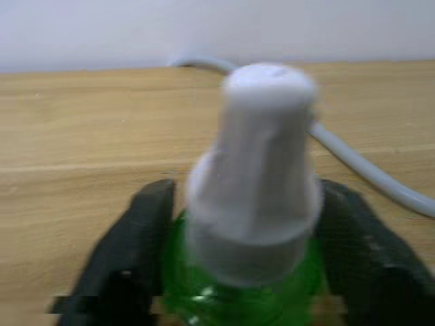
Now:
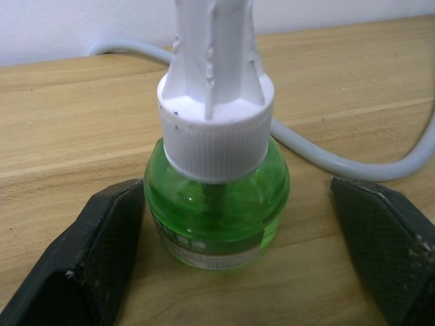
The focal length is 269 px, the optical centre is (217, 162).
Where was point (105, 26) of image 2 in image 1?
[189, 43]
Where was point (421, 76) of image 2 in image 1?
out of view
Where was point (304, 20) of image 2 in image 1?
[375, 50]
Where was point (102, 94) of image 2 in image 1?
[184, 103]
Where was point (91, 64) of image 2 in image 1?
[173, 74]
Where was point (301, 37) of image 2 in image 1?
[372, 67]
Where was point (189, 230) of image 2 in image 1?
moved
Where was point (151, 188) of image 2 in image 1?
moved
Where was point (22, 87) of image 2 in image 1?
[115, 90]
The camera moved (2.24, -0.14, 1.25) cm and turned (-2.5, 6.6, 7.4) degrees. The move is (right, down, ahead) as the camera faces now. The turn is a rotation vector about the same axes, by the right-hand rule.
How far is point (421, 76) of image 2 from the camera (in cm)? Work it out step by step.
Match in image 1: out of view, so can't triangulate
Depth by eye ~ 16.3 cm
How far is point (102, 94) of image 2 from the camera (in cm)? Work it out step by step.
Match in image 1: (184, 103)
Lens distortion: small
Corrected for the turn = (184, 103) rotated by (2.5, -6.6, -7.4) degrees = (143, 96)
Shift in x = 143 - 102 = 41 px
Pixels from centre = 143 - 217 = -74 px
Depth = (focal length * move right - pixels from centre * move ahead) / shift = (269 * 2.24 - (-74) * 1.25) / 41 = (602.56 - (-92.5)) / 41 = 695.06 / 41 = 17.0 cm
